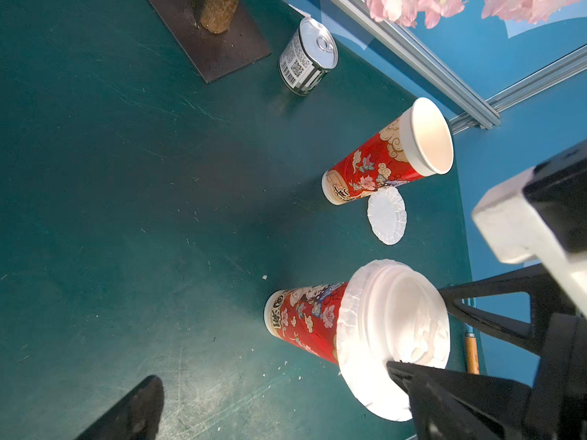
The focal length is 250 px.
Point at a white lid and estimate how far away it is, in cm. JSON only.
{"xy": [394, 319], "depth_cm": 17.6}
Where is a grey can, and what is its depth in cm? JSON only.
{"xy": [308, 58], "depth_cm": 36.4}
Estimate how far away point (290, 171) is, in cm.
38.5
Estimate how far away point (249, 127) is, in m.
0.36
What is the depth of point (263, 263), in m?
0.34
